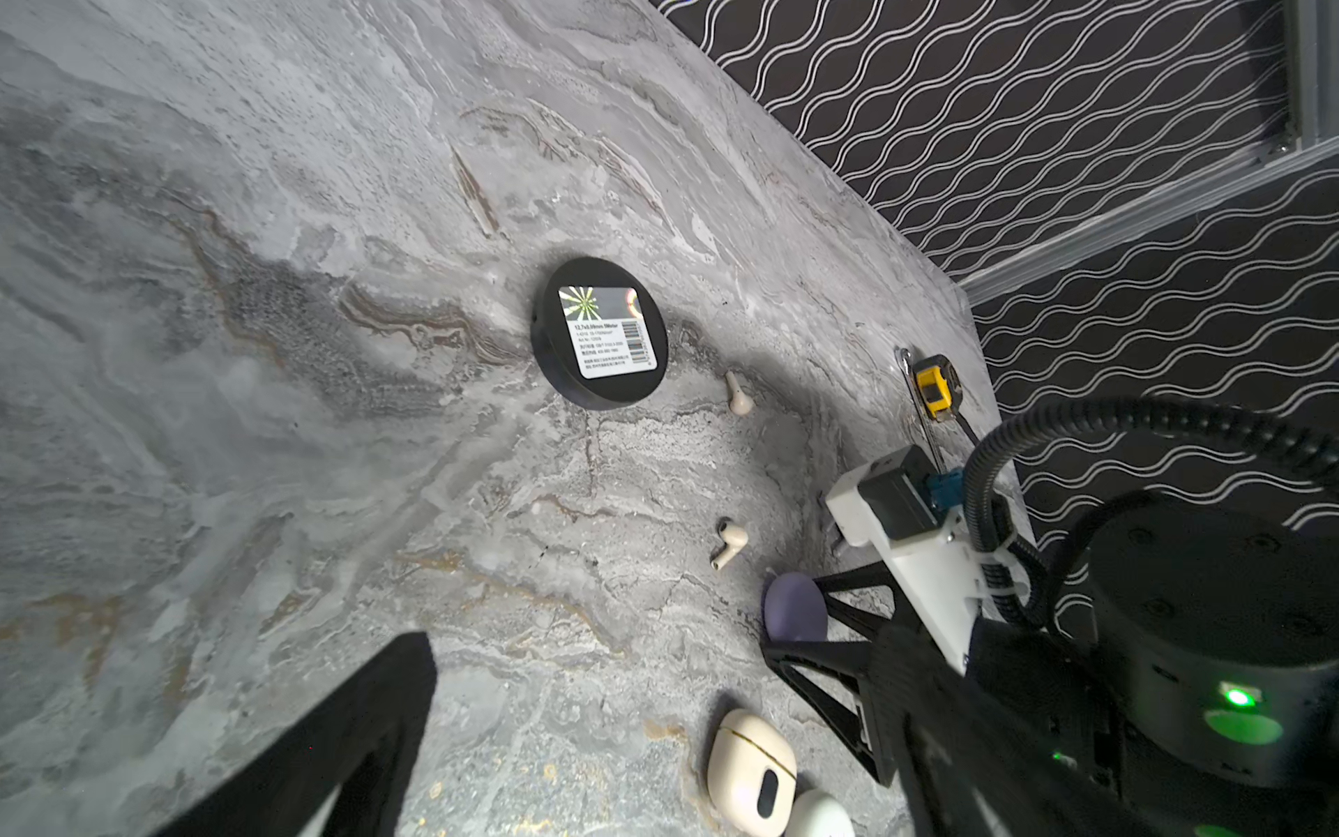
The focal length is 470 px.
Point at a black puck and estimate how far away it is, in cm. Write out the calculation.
Location: (597, 326)
Edges: (562, 265), (632, 403)
Size in pixels = sqrt((632 - 562)^2 + (403 - 265)^2) = 155 px
True size ≈ 8.0 cm
Depth = focal length * true size / size in pixels = 470 * 8.0 / 155 = 24.3 cm
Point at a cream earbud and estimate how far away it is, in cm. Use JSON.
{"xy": [732, 533], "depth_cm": 29.3}
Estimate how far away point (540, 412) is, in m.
0.24
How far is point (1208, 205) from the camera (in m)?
0.66
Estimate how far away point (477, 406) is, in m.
0.23
